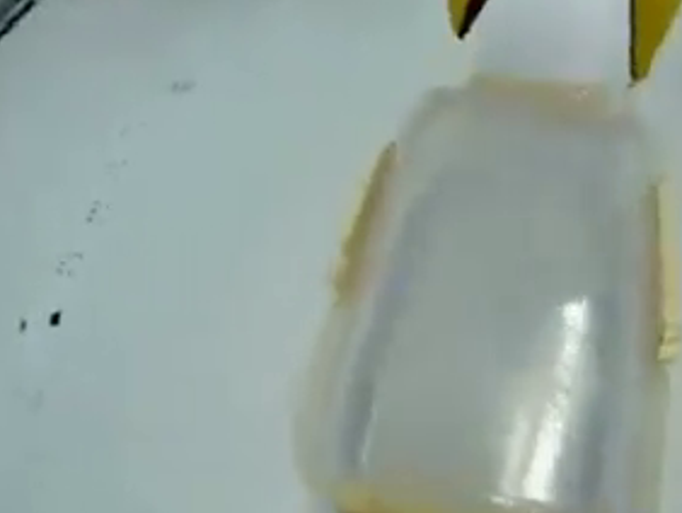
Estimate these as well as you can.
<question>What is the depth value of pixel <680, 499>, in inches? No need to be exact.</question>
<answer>6 in or so.</answer>
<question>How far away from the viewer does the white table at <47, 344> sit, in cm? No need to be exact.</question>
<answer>About 28 cm from the camera.</answer>
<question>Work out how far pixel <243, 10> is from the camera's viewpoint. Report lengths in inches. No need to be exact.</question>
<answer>Around 18 in.</answer>
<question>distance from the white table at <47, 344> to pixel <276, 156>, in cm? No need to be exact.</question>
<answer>Roughly 19 cm.</answer>
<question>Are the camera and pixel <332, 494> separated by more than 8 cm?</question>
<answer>Yes</answer>
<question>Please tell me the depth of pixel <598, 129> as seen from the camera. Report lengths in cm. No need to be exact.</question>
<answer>The depth is 28 cm.</answer>
